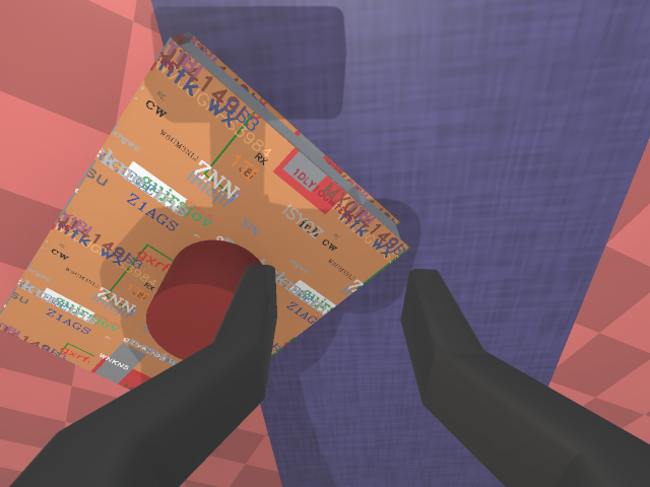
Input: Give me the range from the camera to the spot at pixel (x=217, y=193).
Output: 15.4 centimeters or so.
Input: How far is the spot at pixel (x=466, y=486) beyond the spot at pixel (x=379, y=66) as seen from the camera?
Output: About 19.4 centimeters further away.
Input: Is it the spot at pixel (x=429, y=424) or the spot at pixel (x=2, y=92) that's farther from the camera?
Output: My answer is the spot at pixel (x=429, y=424).
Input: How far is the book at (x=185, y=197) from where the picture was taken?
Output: I'd estimate 15.5 centimeters.
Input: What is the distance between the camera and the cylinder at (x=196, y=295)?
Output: Maybe 14.3 centimeters.
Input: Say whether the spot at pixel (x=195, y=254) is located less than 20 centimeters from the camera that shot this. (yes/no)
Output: yes
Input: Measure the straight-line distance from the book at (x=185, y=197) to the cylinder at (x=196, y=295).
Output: approx 4.2 centimeters
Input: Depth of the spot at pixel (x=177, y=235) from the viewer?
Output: It's roughly 16.5 centimeters from the lens.
